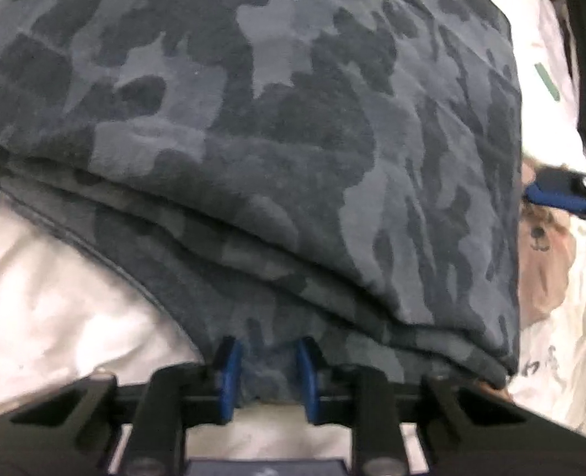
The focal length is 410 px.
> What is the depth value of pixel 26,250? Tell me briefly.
About 123 mm from the camera.
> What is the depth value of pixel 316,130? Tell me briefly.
About 164 mm from the camera.
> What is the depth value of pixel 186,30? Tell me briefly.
About 146 mm from the camera.
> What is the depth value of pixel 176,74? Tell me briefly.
About 140 mm from the camera.
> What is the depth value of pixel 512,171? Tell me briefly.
About 244 mm from the camera.
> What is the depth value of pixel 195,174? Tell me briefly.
About 123 mm from the camera.
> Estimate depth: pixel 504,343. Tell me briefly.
Depth: 199 mm.
